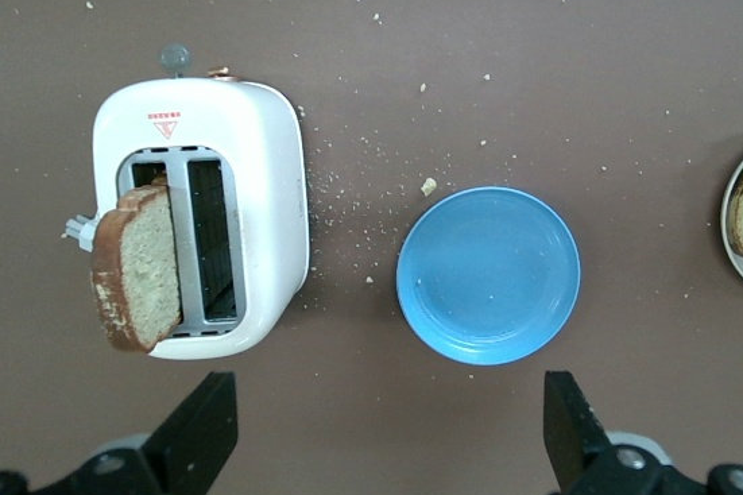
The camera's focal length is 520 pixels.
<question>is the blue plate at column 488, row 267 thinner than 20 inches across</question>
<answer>yes</answer>
